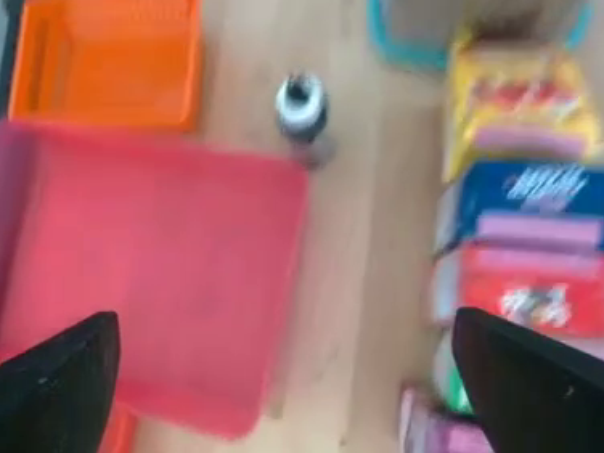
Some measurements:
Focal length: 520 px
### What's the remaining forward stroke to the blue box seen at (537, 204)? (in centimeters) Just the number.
15.1

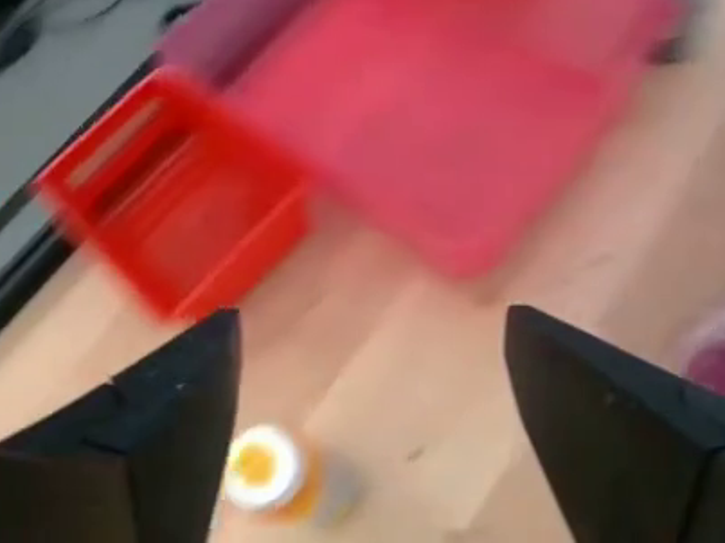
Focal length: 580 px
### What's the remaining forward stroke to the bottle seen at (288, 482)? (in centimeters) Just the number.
6.9

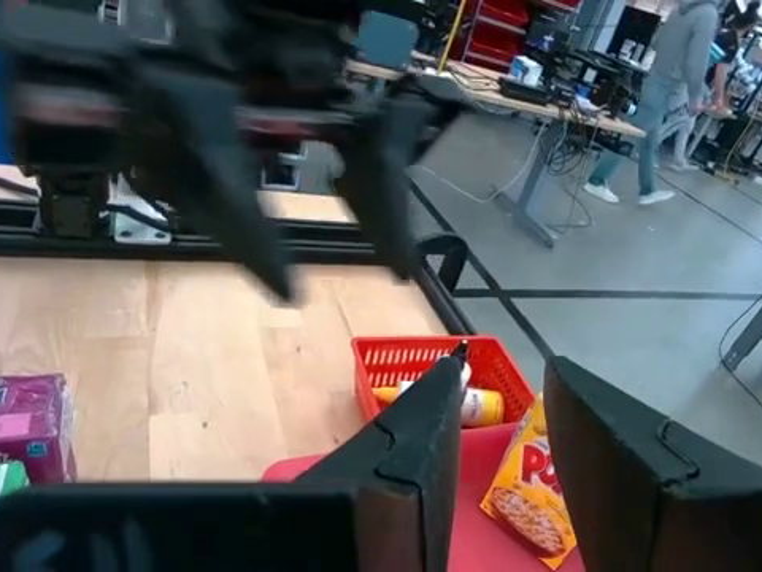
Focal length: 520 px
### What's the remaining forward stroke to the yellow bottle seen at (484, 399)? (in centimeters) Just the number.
30.2

